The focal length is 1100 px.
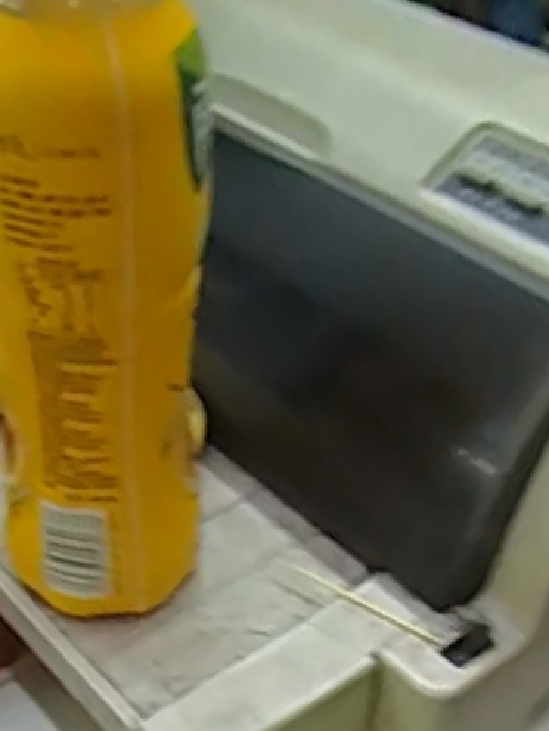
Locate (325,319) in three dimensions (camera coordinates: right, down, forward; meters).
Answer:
(0.020, -0.017, 0.434)

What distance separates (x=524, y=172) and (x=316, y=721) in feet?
0.632

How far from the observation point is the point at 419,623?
346 mm

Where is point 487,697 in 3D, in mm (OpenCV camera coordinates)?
(70, 107, 346)

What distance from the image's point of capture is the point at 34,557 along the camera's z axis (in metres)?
0.338

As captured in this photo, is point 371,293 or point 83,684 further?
point 371,293

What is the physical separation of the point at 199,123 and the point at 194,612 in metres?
0.154

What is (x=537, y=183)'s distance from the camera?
37.4cm

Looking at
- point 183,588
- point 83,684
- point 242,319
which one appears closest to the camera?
point 83,684

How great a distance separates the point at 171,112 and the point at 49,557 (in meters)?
0.138

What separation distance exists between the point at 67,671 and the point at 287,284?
0.169 m

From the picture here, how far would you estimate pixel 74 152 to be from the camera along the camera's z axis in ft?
0.872

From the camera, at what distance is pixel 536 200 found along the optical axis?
37.1cm

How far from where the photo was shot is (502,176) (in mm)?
381

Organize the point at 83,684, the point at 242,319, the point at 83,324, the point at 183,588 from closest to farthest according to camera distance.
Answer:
the point at 83,324 → the point at 83,684 → the point at 183,588 → the point at 242,319

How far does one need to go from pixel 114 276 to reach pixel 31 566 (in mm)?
110

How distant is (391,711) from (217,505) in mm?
100

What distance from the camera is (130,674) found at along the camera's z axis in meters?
0.324

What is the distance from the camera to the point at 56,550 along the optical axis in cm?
33.0

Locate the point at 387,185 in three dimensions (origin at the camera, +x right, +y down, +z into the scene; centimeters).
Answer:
(3.9, -6.1, 39.3)

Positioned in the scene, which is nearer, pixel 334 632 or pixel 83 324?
pixel 83 324

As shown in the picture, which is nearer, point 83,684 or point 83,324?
point 83,324

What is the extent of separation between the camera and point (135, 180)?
27.5cm
